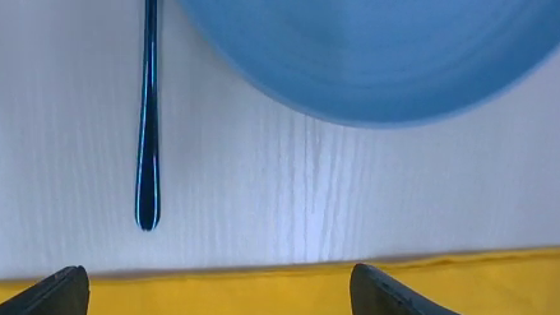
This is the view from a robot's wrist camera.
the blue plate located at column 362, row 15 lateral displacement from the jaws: right by 0.060 m
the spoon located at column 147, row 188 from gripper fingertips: 0.087 m
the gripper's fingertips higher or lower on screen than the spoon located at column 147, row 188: lower
